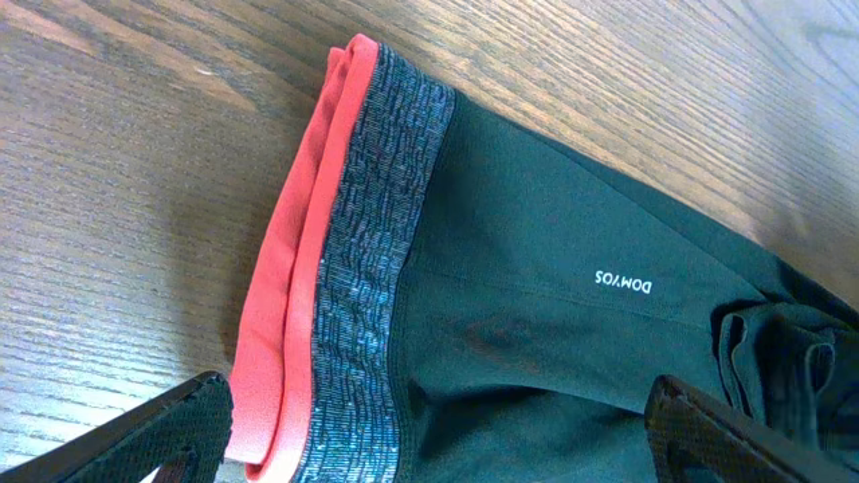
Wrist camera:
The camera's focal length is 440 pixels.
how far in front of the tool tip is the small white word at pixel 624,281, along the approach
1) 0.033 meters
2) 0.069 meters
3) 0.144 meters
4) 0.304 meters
3)
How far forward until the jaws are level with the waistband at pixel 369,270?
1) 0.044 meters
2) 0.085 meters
2)
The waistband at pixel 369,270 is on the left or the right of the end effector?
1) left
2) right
1)
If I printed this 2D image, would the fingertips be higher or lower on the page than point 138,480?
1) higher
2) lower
1)
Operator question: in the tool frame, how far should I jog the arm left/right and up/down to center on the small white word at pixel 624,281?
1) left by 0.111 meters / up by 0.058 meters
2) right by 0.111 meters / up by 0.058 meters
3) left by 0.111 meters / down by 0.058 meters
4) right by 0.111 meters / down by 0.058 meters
4)
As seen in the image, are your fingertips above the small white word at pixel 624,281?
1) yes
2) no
2)
